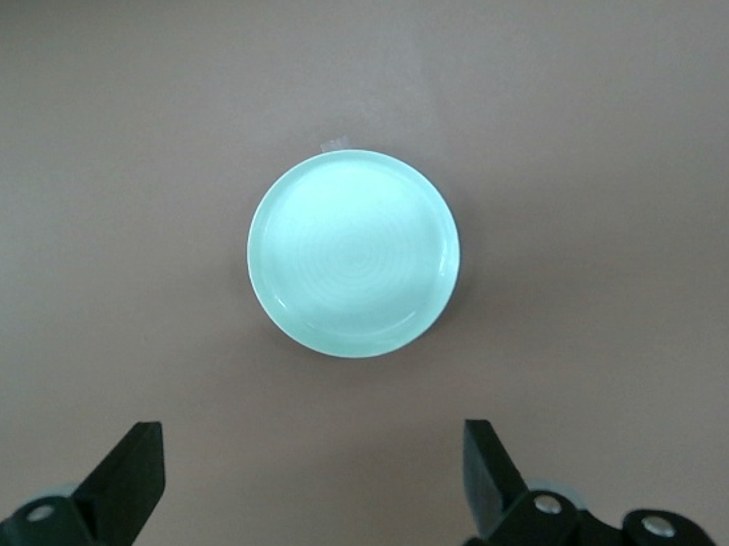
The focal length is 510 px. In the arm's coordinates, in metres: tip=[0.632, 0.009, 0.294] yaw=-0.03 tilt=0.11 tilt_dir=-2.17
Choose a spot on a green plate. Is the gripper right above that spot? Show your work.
Green plate: pixel (355, 255)
Spot straight below the gripper: (353, 251)
Error right in the picture ~ 0.002 m
Error up in the picture ~ -0.003 m
Picture right, in the arm's axes = (cos(yaw), sin(yaw)) = (cos(-0.03), sin(-0.03)) = (1.000, -0.030)
Picture up, in the arm's axes = (-sin(yaw), cos(yaw)) = (0.030, 1.000)
Move = error right * picture right + error up * picture up = 0.002 * (1.000, -0.030) + (-0.003) * (0.030, 1.000) = (0.002, -0.003) m
Target = tip + move = (0.632, 0.009) + (0.002, -0.003) = (0.634, 0.006) m
Distance to move = sqrt(0.002**2 + (-0.003)**2) = 0.004 m
Lined up (within 0.02 m)? 0.004 < 0.02, so yes
